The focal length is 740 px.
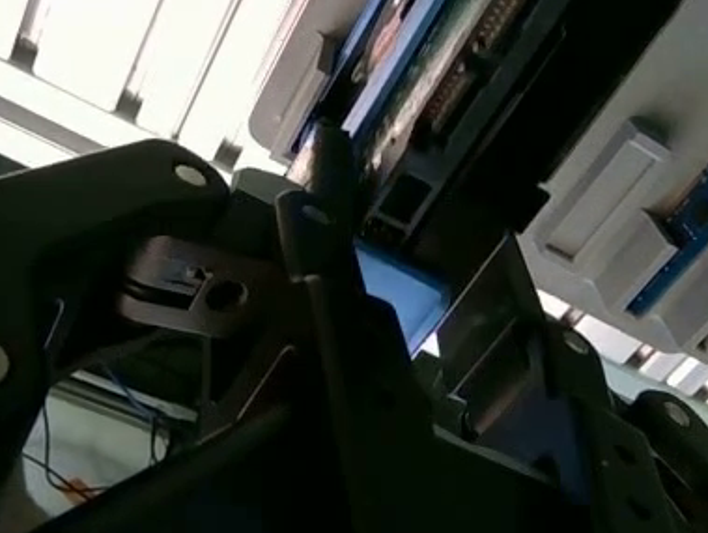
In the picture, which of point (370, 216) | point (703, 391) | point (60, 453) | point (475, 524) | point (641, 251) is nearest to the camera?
point (475, 524)

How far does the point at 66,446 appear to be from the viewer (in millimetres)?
1285

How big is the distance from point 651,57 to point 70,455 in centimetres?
127.1

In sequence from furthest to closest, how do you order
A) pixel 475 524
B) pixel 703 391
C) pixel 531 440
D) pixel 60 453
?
pixel 60 453, pixel 703 391, pixel 531 440, pixel 475 524

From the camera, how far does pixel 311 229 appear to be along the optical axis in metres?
0.11

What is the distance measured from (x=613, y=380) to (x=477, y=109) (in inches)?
9.29

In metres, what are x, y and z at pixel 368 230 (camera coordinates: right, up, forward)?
(0.003, 0.006, 0.134)

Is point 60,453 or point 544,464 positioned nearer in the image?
point 544,464

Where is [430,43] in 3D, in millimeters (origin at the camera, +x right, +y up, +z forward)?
(14, 42, 139)

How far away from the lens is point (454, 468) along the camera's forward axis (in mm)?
84

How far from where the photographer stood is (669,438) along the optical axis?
113 millimetres

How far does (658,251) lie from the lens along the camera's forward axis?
0.870ft

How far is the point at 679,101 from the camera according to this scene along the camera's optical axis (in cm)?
25.3

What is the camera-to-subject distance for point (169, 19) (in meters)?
0.25

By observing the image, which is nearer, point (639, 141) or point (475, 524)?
point (475, 524)

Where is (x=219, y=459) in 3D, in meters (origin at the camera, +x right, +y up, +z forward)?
(-0.013, -0.019, 0.073)

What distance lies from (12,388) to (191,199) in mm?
41

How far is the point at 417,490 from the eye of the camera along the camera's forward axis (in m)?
0.07

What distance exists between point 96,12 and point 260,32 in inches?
2.21

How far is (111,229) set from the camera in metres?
0.09

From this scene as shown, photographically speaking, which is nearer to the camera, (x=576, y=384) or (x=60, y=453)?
(x=576, y=384)

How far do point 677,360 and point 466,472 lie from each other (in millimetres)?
267

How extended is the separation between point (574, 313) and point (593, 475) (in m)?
0.23
